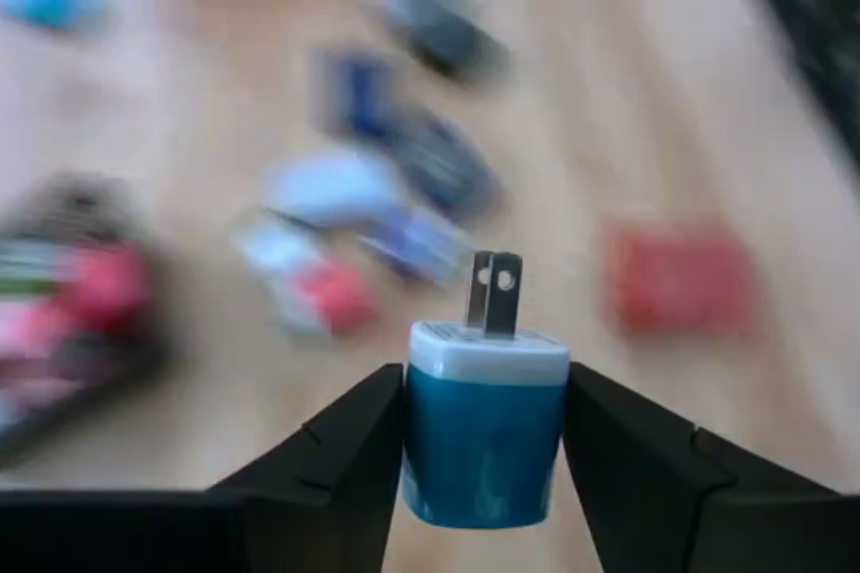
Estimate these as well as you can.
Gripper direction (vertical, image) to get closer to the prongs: up.
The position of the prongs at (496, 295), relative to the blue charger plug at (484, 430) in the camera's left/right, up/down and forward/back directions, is 0.1 inches to the right, 0.9 inches up and 0.4 inches forward.
